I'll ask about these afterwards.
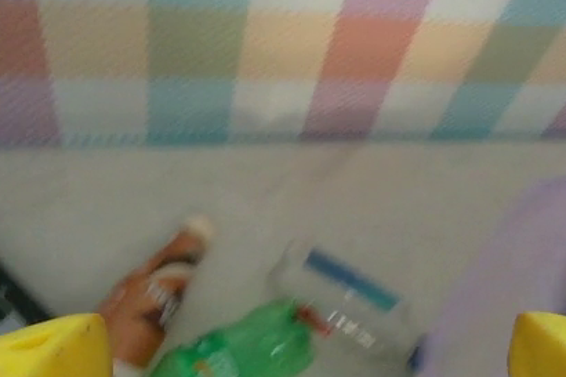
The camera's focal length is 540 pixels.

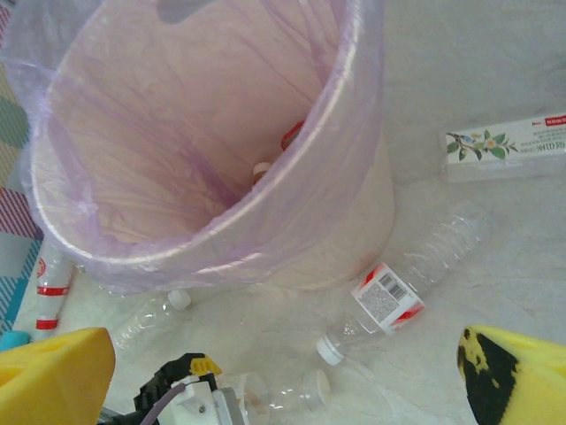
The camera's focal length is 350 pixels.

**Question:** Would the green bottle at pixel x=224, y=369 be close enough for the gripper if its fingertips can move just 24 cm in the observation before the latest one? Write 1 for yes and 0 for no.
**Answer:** 0

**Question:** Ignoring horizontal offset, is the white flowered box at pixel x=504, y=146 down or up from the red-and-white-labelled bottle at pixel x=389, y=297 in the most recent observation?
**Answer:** up

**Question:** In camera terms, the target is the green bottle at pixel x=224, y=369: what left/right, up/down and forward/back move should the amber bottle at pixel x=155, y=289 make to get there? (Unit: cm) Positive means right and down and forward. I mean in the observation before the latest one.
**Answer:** (5.9, 5.0, -3.2)

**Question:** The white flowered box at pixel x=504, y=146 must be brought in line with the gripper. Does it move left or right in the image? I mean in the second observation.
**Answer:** left

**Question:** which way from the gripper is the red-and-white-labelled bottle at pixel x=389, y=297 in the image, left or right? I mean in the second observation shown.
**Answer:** right

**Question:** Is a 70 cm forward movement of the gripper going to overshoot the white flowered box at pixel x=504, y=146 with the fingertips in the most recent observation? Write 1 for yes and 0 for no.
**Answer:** 1

